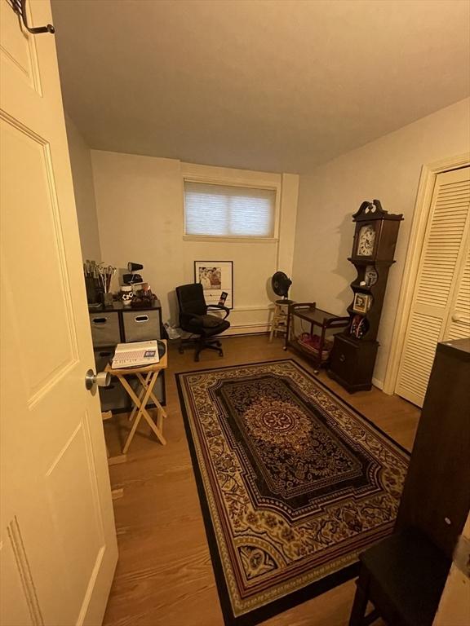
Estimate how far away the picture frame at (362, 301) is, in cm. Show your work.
Endpoints: (361, 292), (361, 313)
True span ≈ 22.5 cm
Span in pixels = 313 − 292 = 21 px
Focal length ≈ 250 px
Distance = focal length × true span ÷ span in pixels = 250 × 22.5 ÷ 21 = 267.9 cm
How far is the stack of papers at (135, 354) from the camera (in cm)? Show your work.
Endpoints: (111, 360), (159, 355)
True span ≈ 33.5 cm
Span in pixels = √((159 − 111)² + (360 − 355)²) = 48 px
Distance = focal length × true span ÷ span in pixels = 250 × 33.5 ÷ 48 = 174.5 cm
